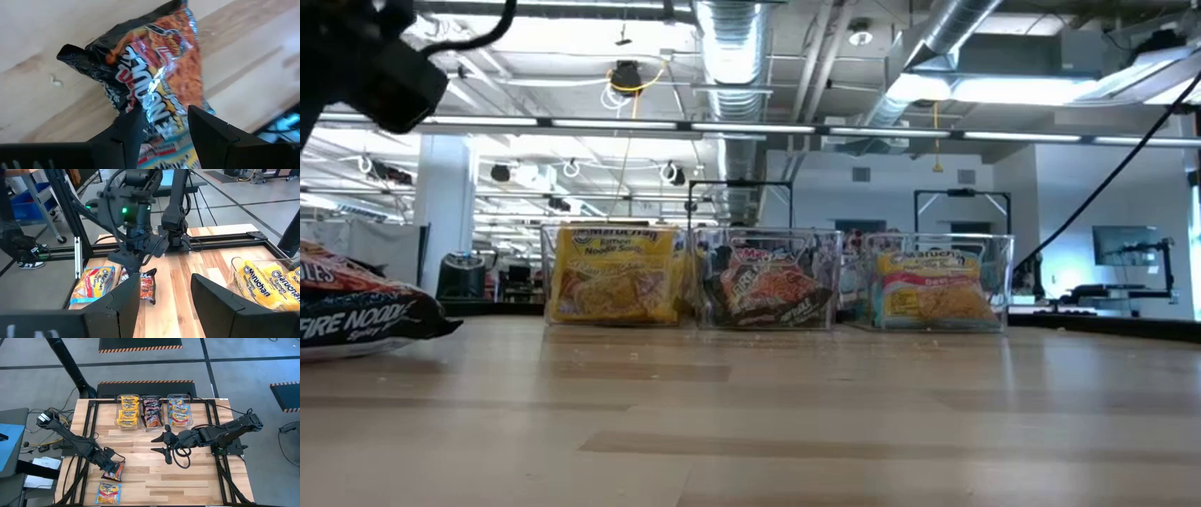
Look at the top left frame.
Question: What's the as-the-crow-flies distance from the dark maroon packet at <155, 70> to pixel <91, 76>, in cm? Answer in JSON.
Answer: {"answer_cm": 4.4}

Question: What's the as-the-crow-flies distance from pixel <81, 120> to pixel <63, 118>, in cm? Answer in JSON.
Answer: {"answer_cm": 1.8}

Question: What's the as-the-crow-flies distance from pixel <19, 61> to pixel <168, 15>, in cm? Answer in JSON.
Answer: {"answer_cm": 12.6}

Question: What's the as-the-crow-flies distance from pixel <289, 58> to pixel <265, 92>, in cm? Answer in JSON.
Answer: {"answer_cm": 6.6}

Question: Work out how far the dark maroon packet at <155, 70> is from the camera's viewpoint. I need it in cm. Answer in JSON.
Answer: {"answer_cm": 10.8}

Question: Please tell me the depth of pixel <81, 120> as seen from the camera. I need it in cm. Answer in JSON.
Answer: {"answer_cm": 16.3}

